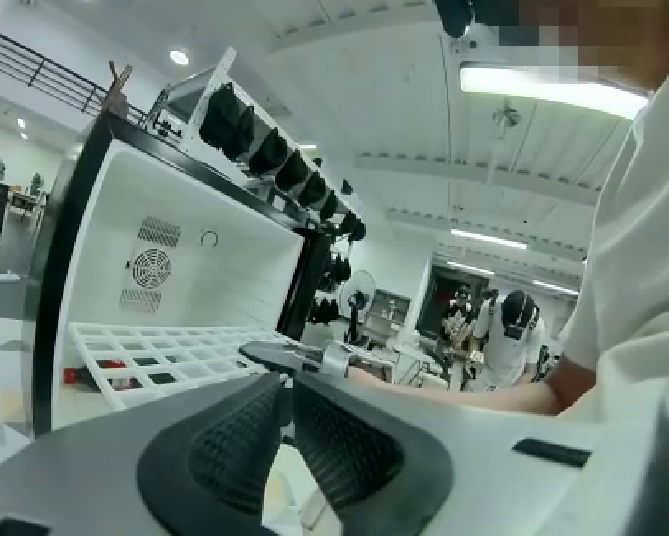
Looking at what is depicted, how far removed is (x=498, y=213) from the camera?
3492 mm

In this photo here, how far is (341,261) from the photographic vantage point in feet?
7.369

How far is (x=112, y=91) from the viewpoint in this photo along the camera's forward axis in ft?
1.782

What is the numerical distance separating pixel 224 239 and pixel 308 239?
203 mm

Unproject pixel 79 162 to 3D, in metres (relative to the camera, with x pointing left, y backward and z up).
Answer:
(0.212, -0.134, 0.091)

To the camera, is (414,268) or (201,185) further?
(414,268)

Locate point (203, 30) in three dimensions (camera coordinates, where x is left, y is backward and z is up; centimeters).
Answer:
(98.8, -137.0, 198.5)

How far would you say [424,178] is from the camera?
3.243 meters

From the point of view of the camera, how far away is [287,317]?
0.472 meters

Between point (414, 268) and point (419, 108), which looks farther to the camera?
point (414, 268)

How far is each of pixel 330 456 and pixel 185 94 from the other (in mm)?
1431

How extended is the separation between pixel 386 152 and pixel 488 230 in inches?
93.46

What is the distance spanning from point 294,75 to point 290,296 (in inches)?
88.47

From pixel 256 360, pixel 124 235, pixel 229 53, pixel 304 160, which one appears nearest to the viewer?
pixel 256 360

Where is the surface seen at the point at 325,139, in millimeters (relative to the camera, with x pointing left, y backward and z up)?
(67, -2650, 1464)

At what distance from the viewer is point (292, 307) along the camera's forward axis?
1.551 ft

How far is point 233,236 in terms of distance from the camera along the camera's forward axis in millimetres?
523

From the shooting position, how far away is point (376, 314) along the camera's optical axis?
5343 mm

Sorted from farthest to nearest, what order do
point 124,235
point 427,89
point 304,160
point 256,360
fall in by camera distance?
point 427,89 > point 304,160 > point 124,235 > point 256,360

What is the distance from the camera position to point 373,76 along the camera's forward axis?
177.4cm

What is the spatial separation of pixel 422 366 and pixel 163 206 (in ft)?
10.783

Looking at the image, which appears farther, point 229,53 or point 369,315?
point 369,315

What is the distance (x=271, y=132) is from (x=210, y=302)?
939 mm
